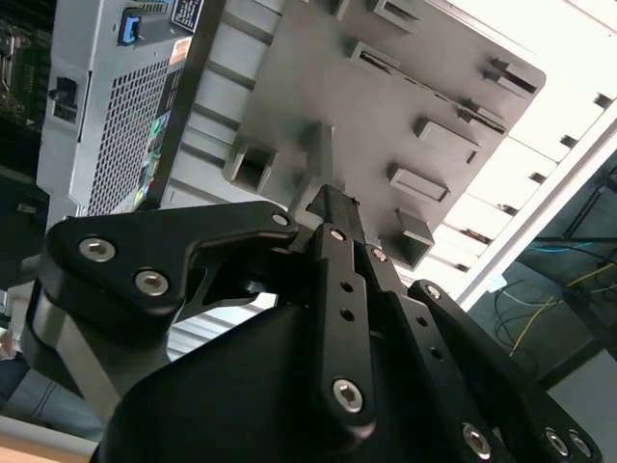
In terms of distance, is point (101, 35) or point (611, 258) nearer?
point (101, 35)

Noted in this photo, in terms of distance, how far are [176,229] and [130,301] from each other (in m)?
0.03

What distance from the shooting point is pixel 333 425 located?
0.06 metres

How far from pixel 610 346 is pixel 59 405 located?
2133 millimetres

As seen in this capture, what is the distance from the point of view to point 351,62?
1.015 ft

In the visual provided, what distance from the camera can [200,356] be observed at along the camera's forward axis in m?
0.07

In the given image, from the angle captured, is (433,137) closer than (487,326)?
Yes

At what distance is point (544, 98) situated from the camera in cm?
32.7

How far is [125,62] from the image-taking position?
0.20 m

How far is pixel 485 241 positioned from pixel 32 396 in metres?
1.91

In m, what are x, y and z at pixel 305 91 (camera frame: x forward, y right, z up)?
(0.323, -0.002, 0.116)

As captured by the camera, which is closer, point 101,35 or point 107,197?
point 101,35

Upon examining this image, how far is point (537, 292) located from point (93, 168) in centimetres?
162.1

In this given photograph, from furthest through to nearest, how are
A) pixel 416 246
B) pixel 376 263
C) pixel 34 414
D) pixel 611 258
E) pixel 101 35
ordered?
pixel 34 414, pixel 611 258, pixel 416 246, pixel 101 35, pixel 376 263

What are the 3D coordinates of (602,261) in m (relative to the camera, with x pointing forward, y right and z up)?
(1.362, 1.065, -0.120)

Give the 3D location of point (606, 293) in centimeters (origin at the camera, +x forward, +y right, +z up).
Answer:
(143.7, 114.2, -24.8)

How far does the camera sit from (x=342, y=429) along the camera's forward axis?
0.06m

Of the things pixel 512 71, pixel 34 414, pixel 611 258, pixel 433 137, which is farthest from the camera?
pixel 34 414

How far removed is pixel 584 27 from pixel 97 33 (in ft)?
1.14

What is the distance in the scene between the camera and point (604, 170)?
47.52 inches

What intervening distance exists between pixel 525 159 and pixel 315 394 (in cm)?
36.8

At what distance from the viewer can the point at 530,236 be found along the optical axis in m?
0.40

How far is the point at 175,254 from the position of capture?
85 millimetres
